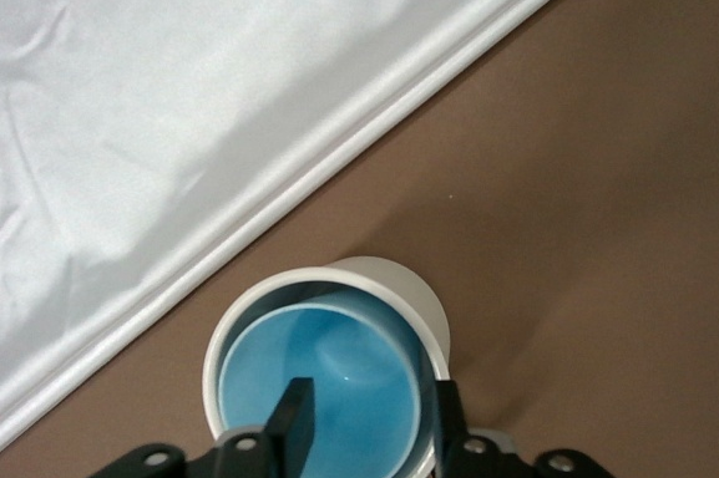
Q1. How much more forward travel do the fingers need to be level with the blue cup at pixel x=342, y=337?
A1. Around 72 mm.

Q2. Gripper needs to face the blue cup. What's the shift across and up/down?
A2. Left 19 mm; up 7 mm.

